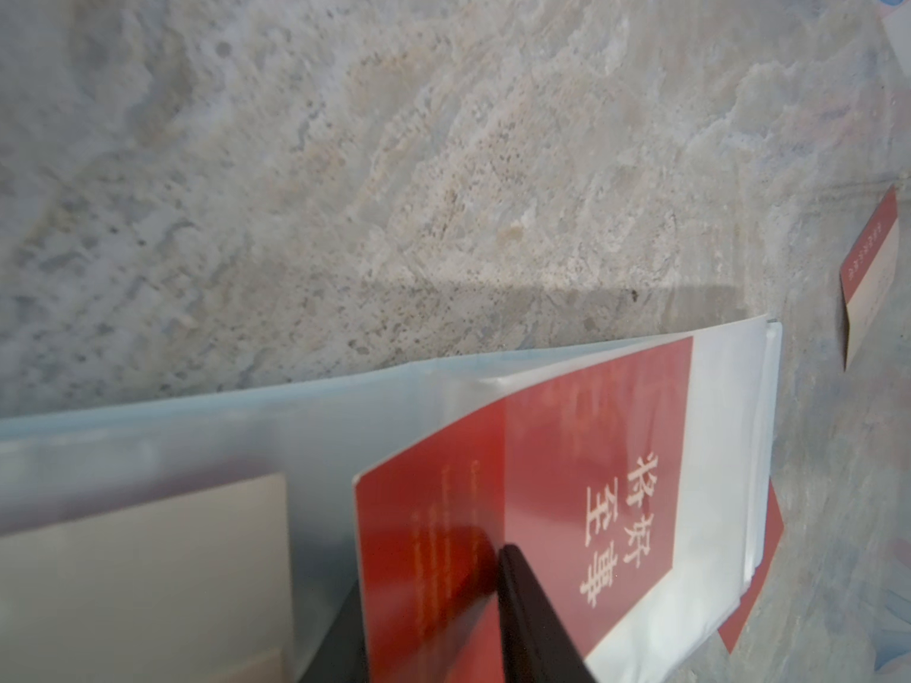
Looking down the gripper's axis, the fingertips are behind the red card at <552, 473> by 0.017 metres.
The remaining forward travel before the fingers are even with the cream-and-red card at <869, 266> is 0.254 metres.
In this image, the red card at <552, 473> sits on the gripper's right.
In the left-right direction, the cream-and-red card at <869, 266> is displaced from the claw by 0.349 metres to the right.
